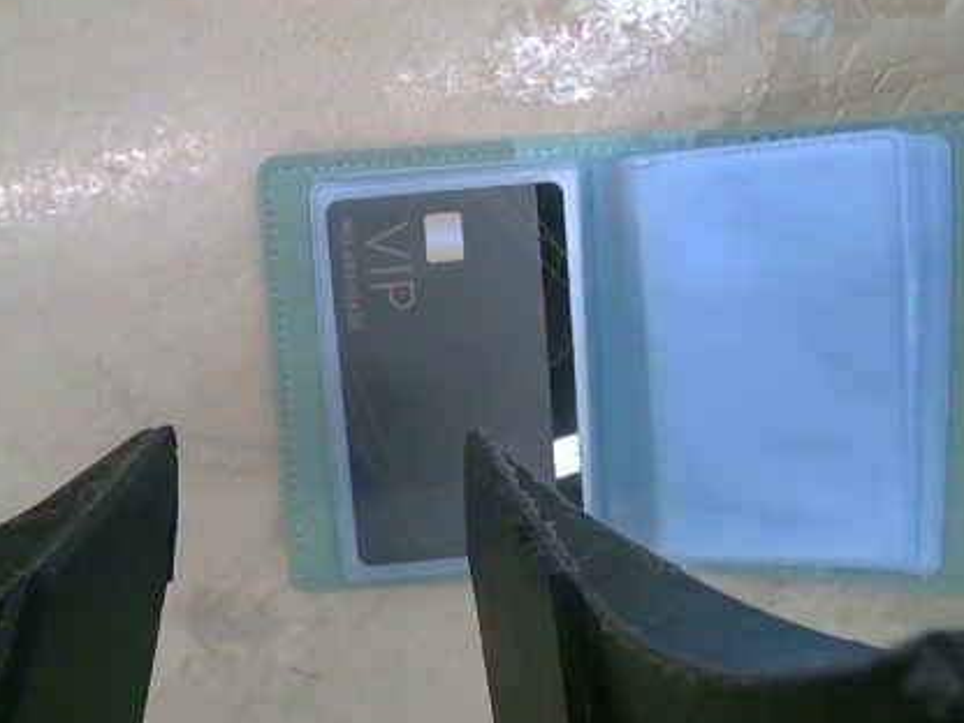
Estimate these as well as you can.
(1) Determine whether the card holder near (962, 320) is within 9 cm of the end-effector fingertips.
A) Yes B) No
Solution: B)
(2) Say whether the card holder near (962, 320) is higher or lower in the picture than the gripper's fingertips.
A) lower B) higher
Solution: B)
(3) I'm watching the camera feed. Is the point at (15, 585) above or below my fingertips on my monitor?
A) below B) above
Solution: A)
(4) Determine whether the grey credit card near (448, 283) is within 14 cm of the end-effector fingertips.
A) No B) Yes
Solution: B)
